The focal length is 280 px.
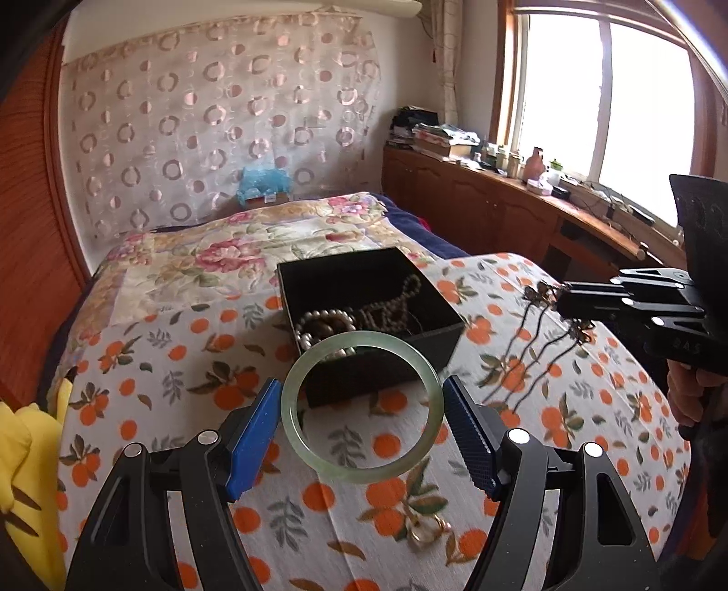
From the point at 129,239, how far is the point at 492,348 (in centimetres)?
145.3

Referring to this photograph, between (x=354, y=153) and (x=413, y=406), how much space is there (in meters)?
2.120

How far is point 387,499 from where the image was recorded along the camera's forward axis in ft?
0.506

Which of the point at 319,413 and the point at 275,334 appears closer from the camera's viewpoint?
the point at 319,413

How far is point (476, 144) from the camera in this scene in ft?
5.022

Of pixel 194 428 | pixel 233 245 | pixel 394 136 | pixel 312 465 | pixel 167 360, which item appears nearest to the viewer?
pixel 312 465

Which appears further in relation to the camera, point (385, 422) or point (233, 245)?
point (233, 245)

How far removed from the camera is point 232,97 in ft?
4.218

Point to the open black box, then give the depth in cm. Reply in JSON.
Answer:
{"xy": [371, 318], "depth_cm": 27.0}

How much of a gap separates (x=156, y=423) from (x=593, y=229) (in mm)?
1423

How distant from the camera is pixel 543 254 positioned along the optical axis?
1146 mm

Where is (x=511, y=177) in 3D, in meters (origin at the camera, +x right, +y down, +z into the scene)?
(0.890, -0.796, 1.384)

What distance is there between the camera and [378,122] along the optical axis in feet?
6.013

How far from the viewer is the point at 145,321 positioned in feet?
0.839

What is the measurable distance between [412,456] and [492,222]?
154.3 centimetres

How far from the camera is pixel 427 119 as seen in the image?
5.654ft

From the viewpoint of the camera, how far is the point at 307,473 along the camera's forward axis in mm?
165

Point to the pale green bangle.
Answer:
(362, 407)

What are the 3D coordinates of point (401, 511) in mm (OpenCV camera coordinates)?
(25, 133, 148)
